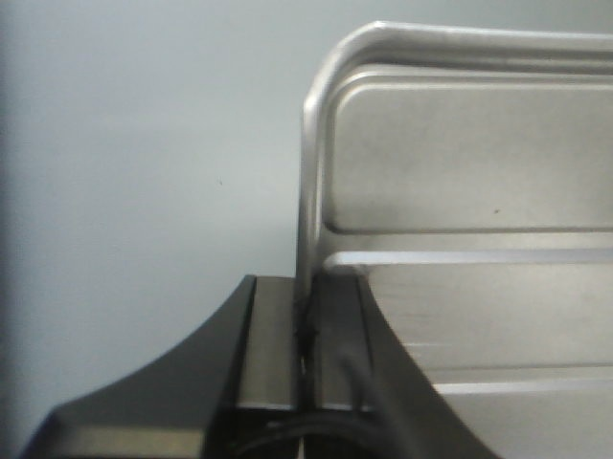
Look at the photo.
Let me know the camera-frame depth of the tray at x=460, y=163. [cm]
Maybe 12.7 cm.
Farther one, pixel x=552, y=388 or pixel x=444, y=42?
Pixel x=552, y=388 is farther.
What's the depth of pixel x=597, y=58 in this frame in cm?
It's 12.2 cm away.
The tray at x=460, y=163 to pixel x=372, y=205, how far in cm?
Straight line: 2.6 cm.
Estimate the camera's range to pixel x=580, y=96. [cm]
That's 12.6 cm.
